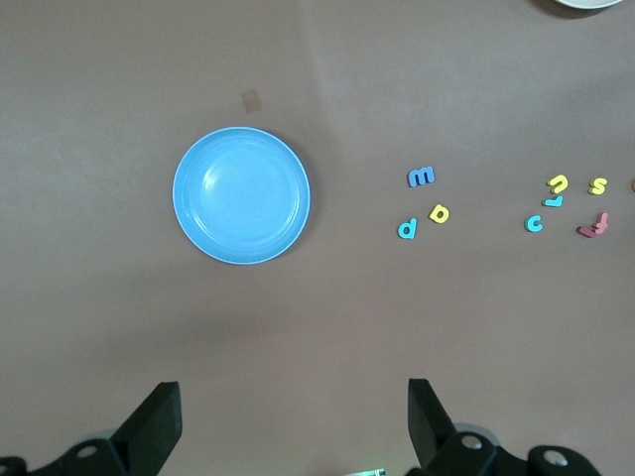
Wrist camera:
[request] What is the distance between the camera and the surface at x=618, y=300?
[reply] Around 618 mm
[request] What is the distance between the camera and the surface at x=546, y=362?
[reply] Around 635 mm
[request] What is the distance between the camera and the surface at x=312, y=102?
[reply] Around 553 mm
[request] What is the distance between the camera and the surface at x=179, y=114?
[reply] Around 552 mm
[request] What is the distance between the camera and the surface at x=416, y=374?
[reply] Around 633 mm
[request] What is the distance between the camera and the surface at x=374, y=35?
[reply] Around 538 mm
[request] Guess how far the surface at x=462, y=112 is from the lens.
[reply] Around 559 mm
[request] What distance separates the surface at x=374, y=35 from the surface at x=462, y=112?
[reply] Around 168 mm
